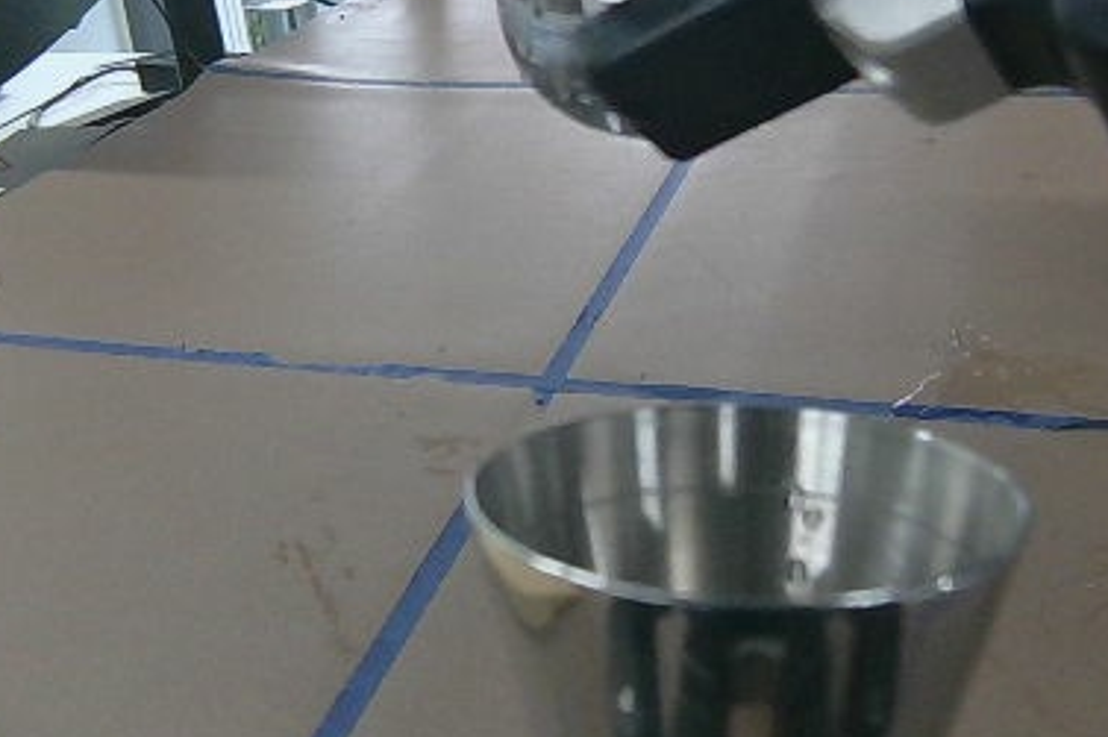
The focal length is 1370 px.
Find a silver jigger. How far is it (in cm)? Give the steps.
Pixel: (712, 712)
Endpoints: (518, 672), (968, 672)
Size in pixels = 968 − 518 = 450 px
Actual size ≈ 7.0 cm
Distance from the camera = focal length × actual size ÷ size in pixels = 1370 × 7.0 ÷ 450 = 21.3 cm
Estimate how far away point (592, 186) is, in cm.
77.8
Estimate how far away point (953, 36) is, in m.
0.129
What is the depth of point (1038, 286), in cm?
62.9
